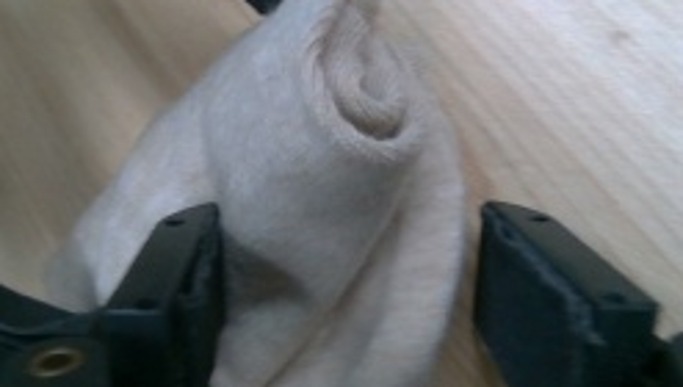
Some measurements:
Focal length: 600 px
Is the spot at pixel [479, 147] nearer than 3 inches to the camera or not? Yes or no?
No.

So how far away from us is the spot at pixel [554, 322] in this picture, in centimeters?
The depth is 6.9 centimeters.

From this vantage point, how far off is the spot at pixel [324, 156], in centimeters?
Roughly 7.3 centimeters from the viewpoint.

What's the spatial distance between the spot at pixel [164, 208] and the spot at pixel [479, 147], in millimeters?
Around 61 millimeters.

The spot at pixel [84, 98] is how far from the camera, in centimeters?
That's 14.5 centimeters.

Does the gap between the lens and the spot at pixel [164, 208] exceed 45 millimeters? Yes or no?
Yes.

